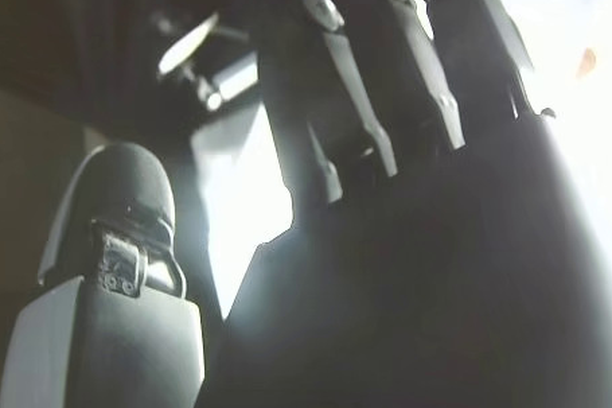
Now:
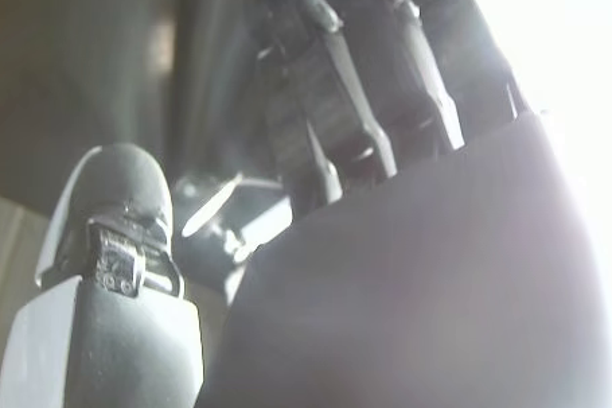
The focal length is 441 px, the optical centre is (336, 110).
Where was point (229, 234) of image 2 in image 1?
[202, 80]
